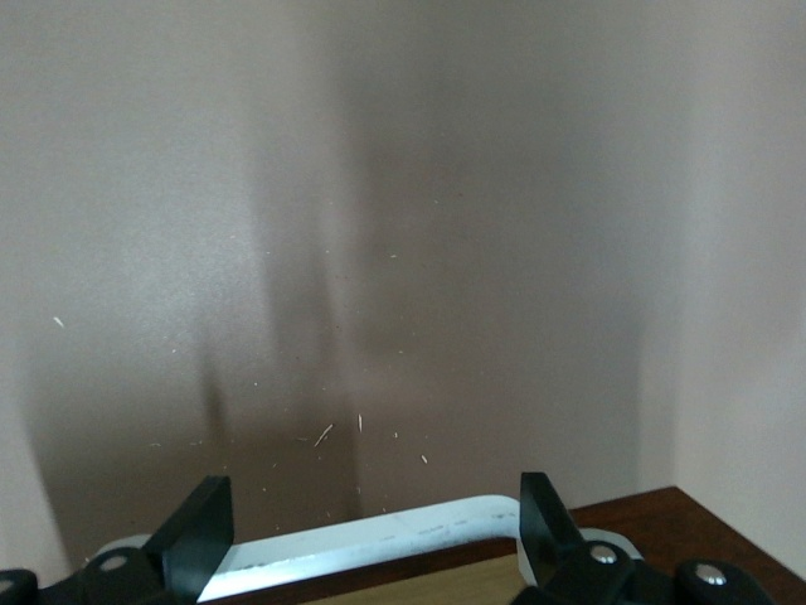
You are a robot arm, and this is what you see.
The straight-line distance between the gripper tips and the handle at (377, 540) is 1.8 cm.
